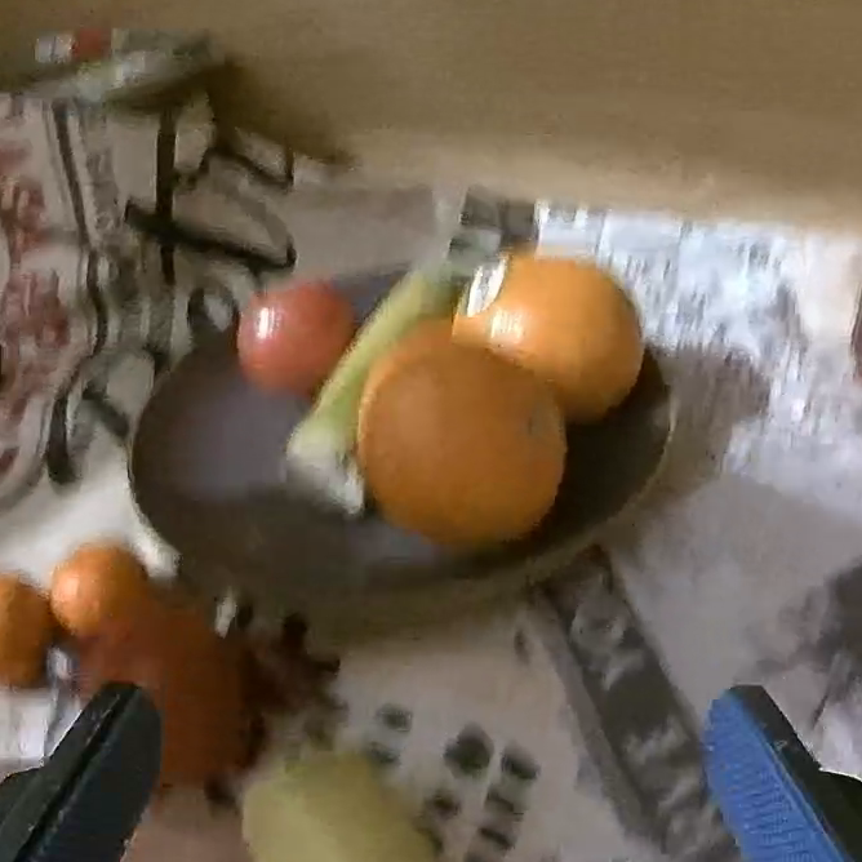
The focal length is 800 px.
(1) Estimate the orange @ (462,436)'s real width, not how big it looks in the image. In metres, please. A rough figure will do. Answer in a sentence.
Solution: Measured across, the orange @ (462,436) comes to 0.06m.
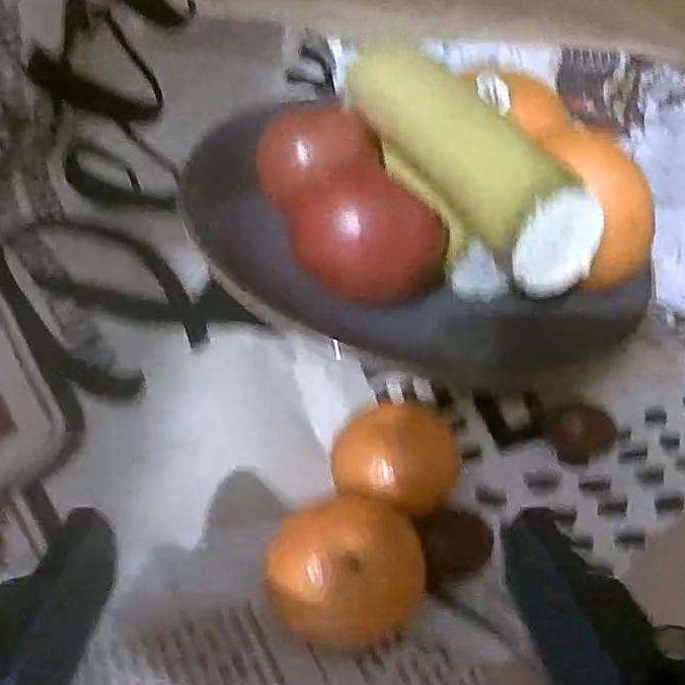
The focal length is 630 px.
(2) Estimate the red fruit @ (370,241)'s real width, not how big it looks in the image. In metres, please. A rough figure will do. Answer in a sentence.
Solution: Measured across, the red fruit @ (370,241) comes to 0.05m.
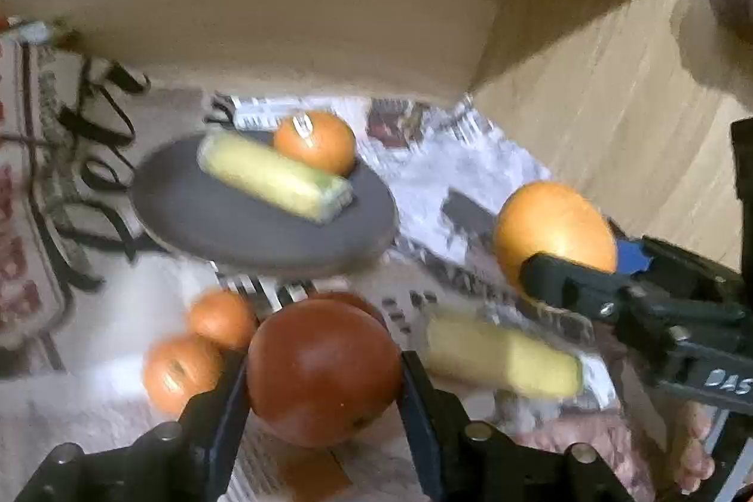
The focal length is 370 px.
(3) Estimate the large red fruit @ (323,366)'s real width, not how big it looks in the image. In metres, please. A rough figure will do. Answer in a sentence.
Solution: Measured across, the large red fruit @ (323,366) comes to 0.04m.
